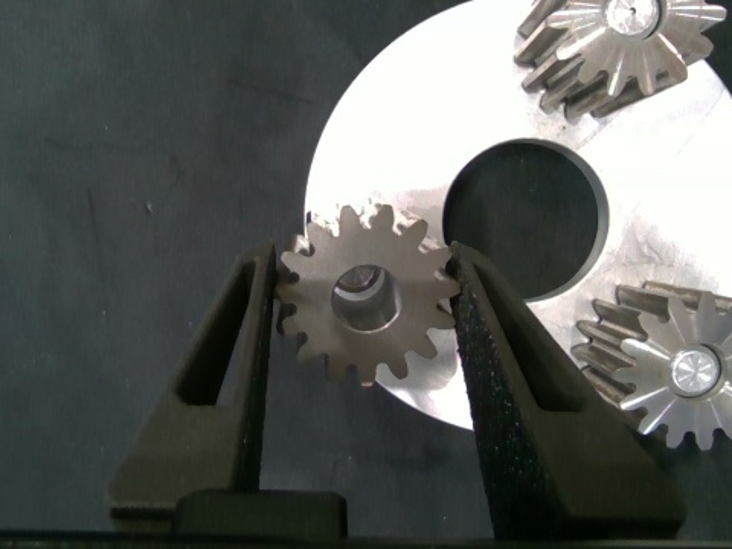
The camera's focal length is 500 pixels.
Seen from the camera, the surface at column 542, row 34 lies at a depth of 13.4 cm.
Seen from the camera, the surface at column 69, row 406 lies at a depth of 16.9 cm.
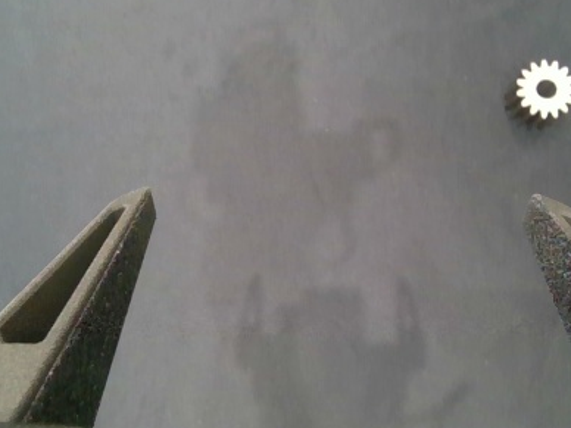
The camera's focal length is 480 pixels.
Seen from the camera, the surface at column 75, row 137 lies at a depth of 37.5 cm.
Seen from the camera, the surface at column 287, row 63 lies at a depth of 37.2 cm.
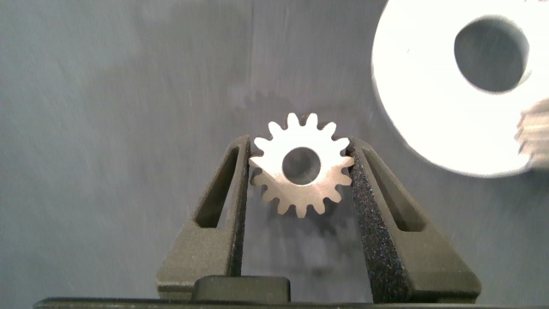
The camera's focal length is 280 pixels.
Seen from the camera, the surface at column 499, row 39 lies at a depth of 17.1 cm.
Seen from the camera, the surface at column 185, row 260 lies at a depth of 6.7 cm.
